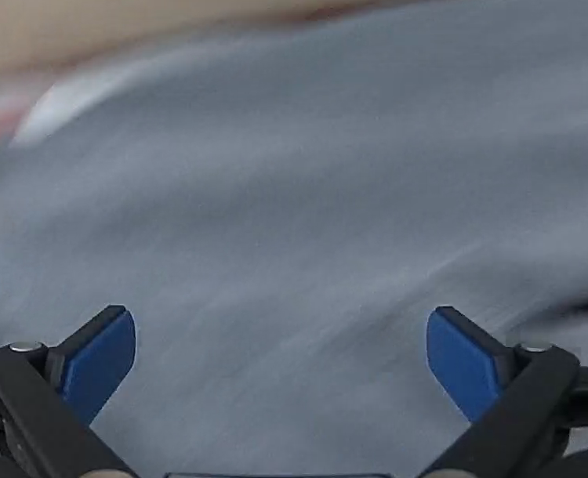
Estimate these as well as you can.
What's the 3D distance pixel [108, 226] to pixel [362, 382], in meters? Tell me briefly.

In the real scene, pixel [108, 226] and pixel [362, 382] are separated by 0.19 m, point to point.

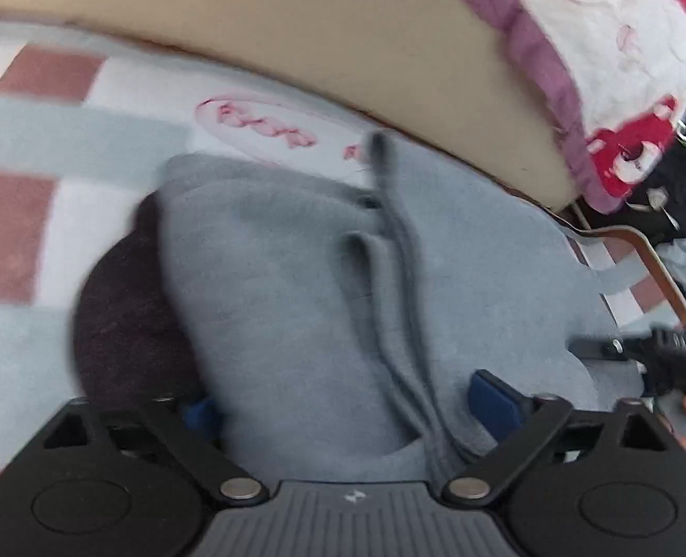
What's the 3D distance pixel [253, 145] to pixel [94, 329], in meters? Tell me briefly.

In the real scene, pixel [253, 145] and pixel [94, 329] are separated by 0.17 m, point to point.

